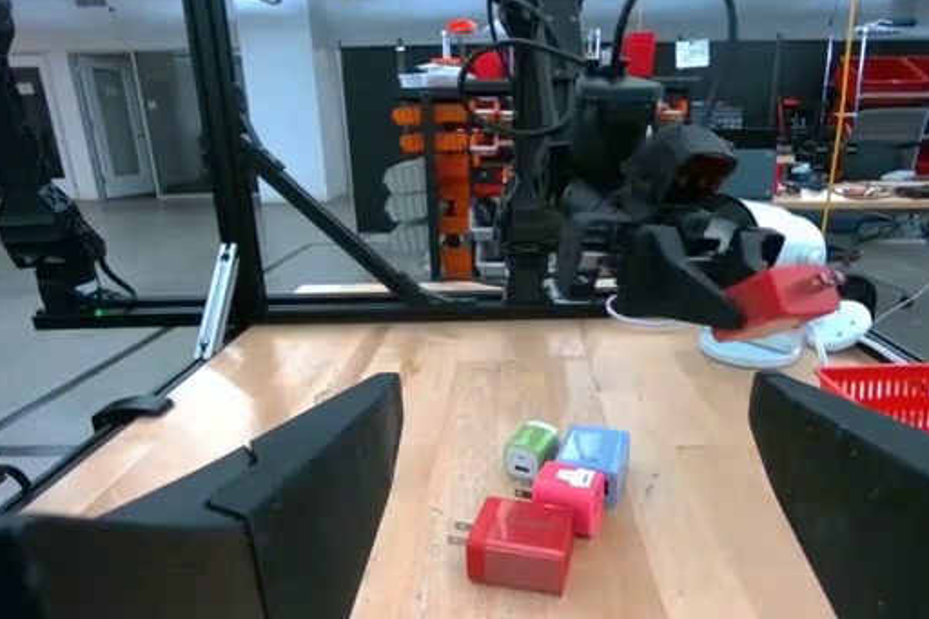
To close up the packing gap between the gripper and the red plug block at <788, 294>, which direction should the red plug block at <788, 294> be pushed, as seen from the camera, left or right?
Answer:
left
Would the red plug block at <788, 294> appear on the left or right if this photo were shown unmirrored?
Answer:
right
